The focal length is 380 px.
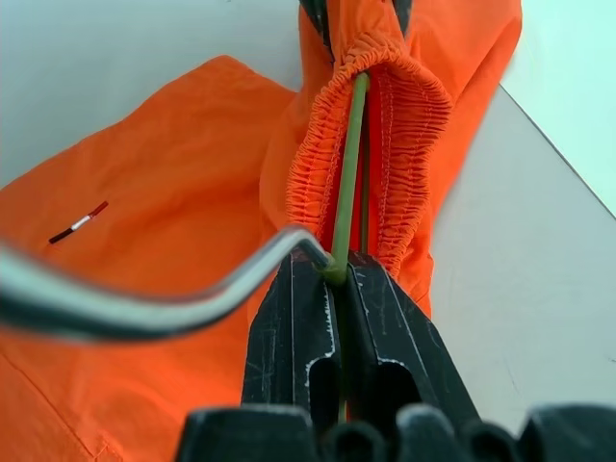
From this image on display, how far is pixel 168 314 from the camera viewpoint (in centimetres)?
6.7

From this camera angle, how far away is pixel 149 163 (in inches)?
9.72

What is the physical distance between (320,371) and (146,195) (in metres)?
0.209

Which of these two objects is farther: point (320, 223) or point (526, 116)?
point (526, 116)

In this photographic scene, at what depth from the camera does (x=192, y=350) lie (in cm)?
22.0

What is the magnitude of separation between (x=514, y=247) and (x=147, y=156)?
0.252 m

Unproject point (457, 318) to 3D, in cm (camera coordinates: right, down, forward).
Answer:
(10.0, 5.6, 24.2)

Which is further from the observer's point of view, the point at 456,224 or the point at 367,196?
the point at 456,224

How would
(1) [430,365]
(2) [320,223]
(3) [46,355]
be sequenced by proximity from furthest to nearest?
(3) [46,355] > (2) [320,223] > (1) [430,365]

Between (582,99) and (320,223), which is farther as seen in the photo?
(582,99)

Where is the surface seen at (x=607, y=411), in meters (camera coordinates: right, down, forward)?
(0.042, 0.025, 0.052)

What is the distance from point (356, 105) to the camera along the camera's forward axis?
4.34 inches

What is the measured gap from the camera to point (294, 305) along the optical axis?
0.228ft

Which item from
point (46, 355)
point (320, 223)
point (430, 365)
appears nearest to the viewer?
point (430, 365)

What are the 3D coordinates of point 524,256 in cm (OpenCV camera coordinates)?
(14.9, 1.8, 25.2)

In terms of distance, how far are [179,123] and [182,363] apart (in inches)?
6.08

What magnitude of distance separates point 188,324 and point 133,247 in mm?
186

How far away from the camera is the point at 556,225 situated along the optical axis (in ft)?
0.839

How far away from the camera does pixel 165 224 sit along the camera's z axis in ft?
0.789

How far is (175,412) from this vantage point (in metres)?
0.206

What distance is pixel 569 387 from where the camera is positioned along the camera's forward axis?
0.229 metres

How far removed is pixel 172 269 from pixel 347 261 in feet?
0.579

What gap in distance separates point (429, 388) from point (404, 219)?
78 millimetres
